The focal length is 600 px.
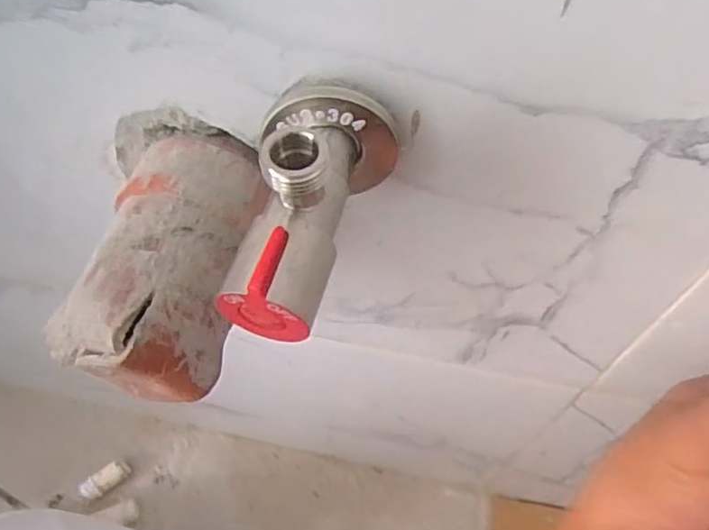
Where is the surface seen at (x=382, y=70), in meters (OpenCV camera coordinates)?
(0.009, -0.061, 0.188)

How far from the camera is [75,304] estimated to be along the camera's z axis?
19.8 cm

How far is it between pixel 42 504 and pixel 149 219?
0.50m

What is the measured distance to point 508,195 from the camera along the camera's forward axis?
223mm

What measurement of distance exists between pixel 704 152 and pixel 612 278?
0.267 ft

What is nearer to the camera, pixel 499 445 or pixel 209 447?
pixel 499 445

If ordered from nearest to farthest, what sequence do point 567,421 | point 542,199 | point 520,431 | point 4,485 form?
point 542,199, point 567,421, point 520,431, point 4,485

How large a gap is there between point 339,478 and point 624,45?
519 mm

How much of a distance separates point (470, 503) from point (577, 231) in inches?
17.58

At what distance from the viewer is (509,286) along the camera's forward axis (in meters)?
0.28

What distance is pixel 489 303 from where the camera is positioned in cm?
29.4

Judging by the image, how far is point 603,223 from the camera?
0.22 m

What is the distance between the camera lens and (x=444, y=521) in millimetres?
588

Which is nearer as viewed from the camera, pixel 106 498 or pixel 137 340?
pixel 137 340

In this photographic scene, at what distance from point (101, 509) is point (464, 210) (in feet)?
1.66

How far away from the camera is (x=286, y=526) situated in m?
0.58

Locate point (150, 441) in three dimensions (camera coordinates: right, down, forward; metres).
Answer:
(-0.214, 0.184, 0.626)

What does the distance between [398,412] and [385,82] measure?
336 millimetres

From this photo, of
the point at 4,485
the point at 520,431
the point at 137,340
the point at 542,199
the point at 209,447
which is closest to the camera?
the point at 137,340

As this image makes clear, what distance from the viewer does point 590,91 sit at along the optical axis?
18.2 cm

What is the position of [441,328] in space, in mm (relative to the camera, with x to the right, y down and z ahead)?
(48, 35, 327)

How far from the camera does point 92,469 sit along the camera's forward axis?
2.002 feet

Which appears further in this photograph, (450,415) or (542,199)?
(450,415)
